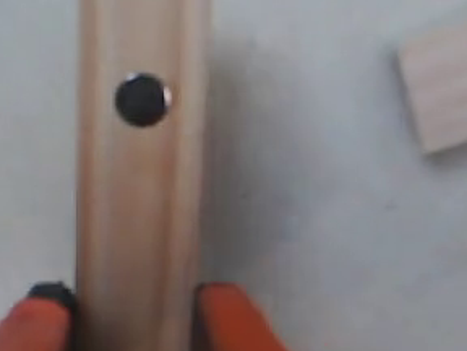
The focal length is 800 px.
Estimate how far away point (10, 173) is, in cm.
13.4
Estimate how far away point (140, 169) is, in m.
0.100
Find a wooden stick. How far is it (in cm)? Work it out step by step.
Position in the image: (145, 18)
Edge pixels: (79, 262), (197, 264)
Apparent span = sqrt((197 - 79)^2 + (264 - 262)^2) = 118 px
Physical span: about 1.5 cm
Depth = focal length * physical span / apparent span = 800 * 1.5 / 118 = 10.2 cm
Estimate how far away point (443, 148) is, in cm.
12.6
